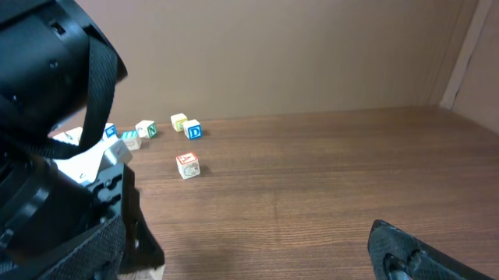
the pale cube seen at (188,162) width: 3.4 cm
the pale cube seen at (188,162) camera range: 41.9 cm
